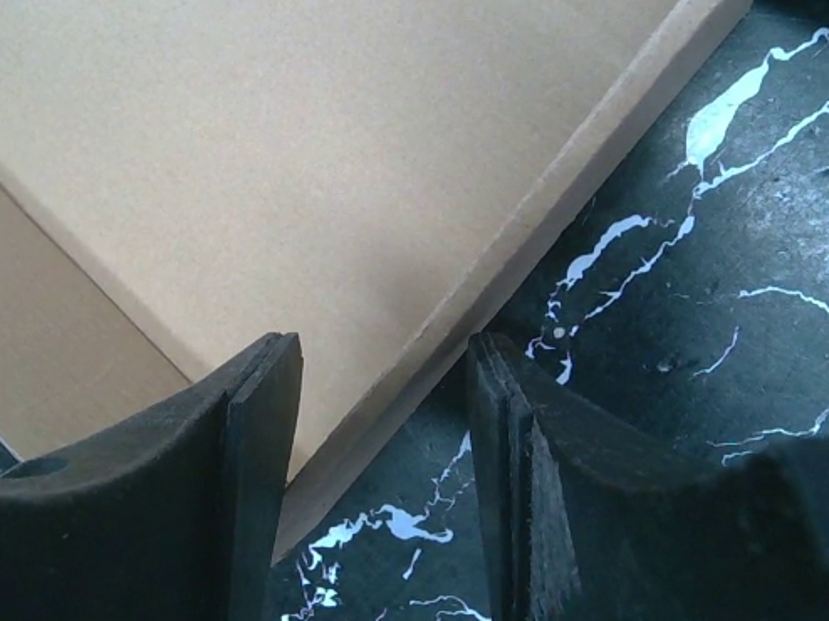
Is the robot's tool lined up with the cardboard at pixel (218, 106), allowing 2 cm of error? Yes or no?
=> No
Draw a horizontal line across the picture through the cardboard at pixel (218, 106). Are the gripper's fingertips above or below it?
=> In the picture, the gripper's fingertips are below the cardboard at pixel (218, 106).
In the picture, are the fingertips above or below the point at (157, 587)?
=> The fingertips appear above the point at (157, 587) in the picture.
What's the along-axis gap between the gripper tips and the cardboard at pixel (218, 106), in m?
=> Around 0.085 m forward.
